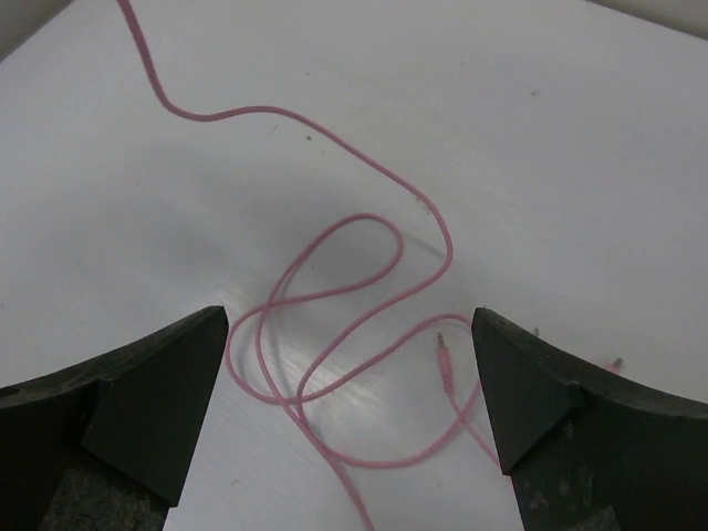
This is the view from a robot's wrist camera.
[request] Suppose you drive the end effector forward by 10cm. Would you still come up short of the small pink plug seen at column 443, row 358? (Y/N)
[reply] N.
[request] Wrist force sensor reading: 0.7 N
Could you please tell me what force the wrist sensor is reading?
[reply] The wrist force sensor is reading 0.7 N.
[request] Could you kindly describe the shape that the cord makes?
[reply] The cord winds in loose, overlapping loops and curves.
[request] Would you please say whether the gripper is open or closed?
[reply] It is open
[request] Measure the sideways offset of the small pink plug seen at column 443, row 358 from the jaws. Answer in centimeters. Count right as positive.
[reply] +6.7
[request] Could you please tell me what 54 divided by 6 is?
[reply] It is 9
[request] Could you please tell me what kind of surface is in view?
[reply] A smooth white surface
